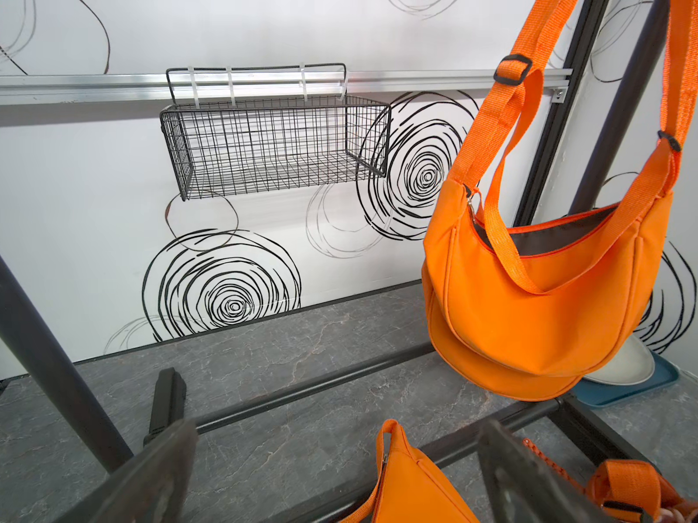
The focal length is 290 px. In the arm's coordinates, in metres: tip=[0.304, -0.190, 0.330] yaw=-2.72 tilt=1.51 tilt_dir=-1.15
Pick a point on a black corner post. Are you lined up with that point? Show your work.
Black corner post: at (56, 375)
Spot straight below the gripper: below the picture
Offset right in the picture ≈ -0.208 m
Offset up in the picture ≈ 0.092 m
Picture right, in the arm's axes = (cos(yaw), sin(yaw)) = (cos(-2.72), sin(-2.72)) = (-0.912, -0.409)
Picture up, in the arm's axes = (-sin(yaw), cos(yaw)) = (0.409, -0.912)
Move = offset right × picture right + offset up × picture up = -0.208 × (-0.912, -0.409) + 0.092 × (0.409, -0.912) = (0.227, 0.001) m
Goal = tip + move = (0.304, -0.190) + (0.227, 0.001) = (0.531, -0.189) m
Distance to move = √(0.227² + 0.001²) = 0.227 m
Lined up (within 0.02 m)? 0.227 ≥ 0.02, so no
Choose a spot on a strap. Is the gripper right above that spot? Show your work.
Strap: at (678, 82)
Spot straight below the gripper: below the picture
Offset right in the picture ≈ 0.296 m
Offset up in the picture ≈ 0.235 m
Picture right, in the arm's axes = (cos(yaw), sin(yaw)) = (cos(-2.72), sin(-2.72)) = (-0.912, -0.409)
Picture up, in the arm's axes = (-sin(yaw), cos(yaw)) = (0.409, -0.912)
Move = offset right × picture right + offset up × picture up = 0.296 × (-0.912, -0.409) + 0.235 × (0.409, -0.912) = (-0.174, -0.335) m
Goal = tip + move = (0.304, -0.190) + (-0.174, -0.335) = (0.130, -0.525) m
Distance to move = √((-0.174)² + (-0.335)²) = 0.377 m
Lined up (within 0.02 m)? 0.377 ≥ 0.02, so no
